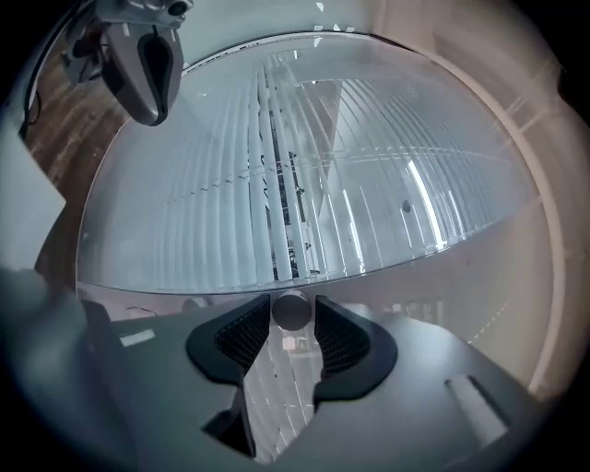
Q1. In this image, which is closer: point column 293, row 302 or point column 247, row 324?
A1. Point column 247, row 324.

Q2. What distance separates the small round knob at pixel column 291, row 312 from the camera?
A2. 94 millimeters.

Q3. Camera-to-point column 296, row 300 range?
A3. 95 millimeters.

